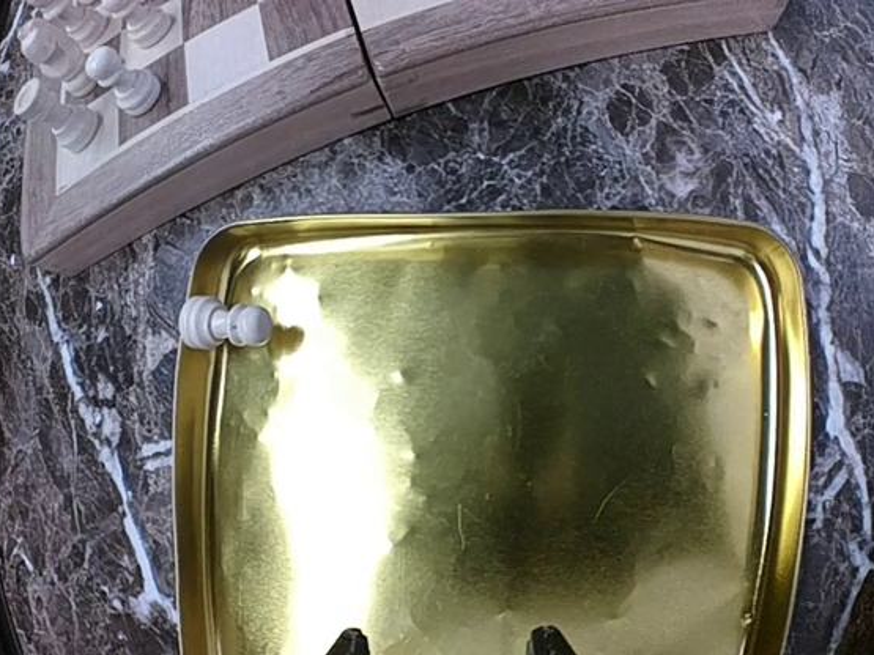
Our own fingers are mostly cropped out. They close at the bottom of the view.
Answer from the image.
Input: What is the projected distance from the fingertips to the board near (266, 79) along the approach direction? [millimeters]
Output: About 101 mm, forward only.
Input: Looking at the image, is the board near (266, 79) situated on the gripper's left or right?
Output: Confirmed: left.
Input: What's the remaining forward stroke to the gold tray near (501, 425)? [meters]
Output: Approx. 0.061 m.
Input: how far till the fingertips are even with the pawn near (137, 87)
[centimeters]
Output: Around 10.2 cm forward.
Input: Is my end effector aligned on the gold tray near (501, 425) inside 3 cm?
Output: yes
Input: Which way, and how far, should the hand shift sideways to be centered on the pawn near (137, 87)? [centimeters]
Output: I'd say 10.1 cm to the left.
